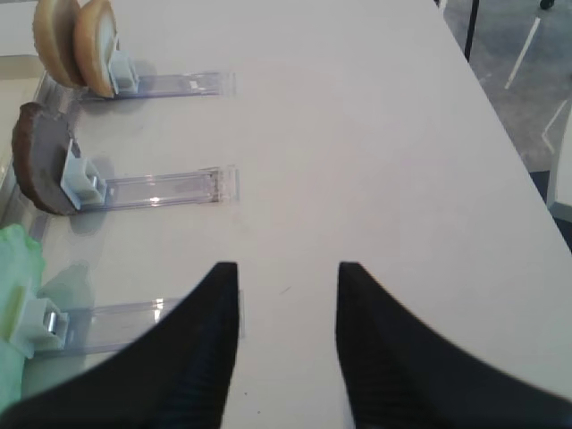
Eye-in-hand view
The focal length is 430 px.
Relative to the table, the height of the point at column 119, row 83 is 2 cm.
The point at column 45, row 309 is 3 cm above the table.
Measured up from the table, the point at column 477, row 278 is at 0 cm.
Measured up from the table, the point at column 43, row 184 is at 6 cm.
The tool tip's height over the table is 20 cm.
